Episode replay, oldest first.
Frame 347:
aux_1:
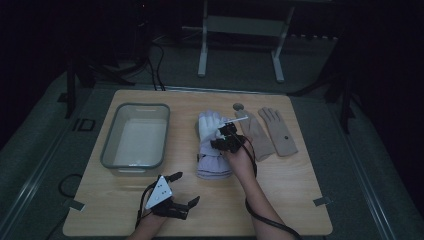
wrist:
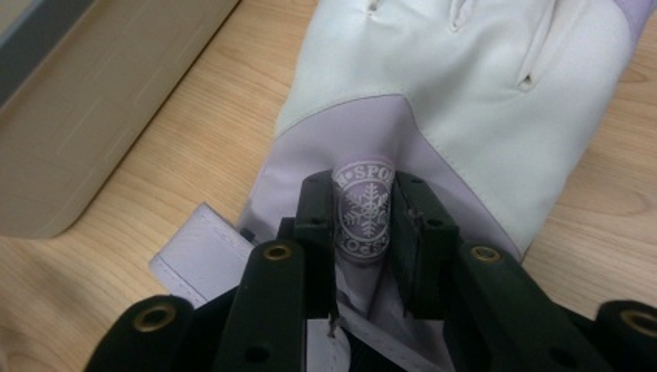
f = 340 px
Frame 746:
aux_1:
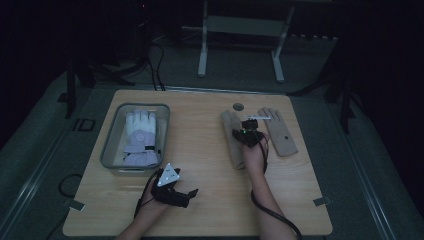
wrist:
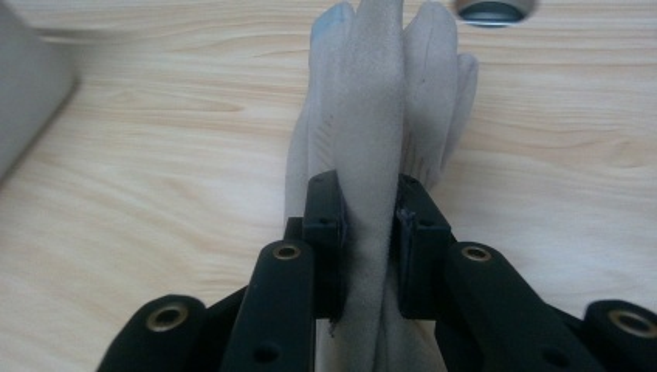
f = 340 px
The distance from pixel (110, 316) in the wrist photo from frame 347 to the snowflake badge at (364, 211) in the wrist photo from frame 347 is 6.8 inches.
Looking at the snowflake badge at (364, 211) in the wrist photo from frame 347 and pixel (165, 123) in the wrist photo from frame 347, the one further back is pixel (165, 123) in the wrist photo from frame 347.
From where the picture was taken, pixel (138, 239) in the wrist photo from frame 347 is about 7.8 inches away.
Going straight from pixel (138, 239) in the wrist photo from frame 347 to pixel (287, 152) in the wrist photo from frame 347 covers 5.5 inches.
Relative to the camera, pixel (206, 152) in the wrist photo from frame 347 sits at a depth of 8.2 inches.
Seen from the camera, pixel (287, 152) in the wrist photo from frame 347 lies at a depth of 4.3 inches.
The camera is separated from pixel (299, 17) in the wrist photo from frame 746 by 9.7 inches.
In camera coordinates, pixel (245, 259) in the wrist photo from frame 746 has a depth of 6.5 inches.
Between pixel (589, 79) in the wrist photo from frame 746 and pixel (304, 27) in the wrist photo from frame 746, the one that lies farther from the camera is pixel (304, 27) in the wrist photo from frame 746.
